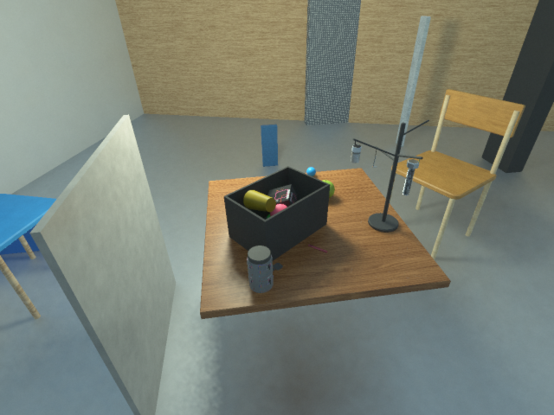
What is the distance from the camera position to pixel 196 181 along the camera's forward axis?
2.778m

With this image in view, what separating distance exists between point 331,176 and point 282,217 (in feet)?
1.939

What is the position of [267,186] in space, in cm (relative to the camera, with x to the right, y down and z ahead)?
(-3.3, -7.7, 117.1)

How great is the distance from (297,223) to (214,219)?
35.7 centimetres

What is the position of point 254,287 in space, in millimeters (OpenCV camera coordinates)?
(-65, 227, 914)

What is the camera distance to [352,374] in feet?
4.478

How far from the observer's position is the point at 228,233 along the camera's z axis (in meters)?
1.130

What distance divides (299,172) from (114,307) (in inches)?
29.36

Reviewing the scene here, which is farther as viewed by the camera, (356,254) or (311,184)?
(311,184)

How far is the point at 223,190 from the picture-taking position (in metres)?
1.408

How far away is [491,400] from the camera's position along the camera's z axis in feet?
4.162

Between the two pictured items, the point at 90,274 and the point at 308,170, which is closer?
the point at 90,274

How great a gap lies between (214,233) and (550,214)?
243.8 centimetres

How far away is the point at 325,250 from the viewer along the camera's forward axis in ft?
3.488

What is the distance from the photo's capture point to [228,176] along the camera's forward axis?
2844mm

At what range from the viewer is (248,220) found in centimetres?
99.2

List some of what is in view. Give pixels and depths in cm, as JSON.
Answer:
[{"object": "cup", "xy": [259, 201], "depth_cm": 102.5}, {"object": "bolt", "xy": [411, 166], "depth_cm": 94.4}, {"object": "jar", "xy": [260, 269], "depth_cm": 86.7}]
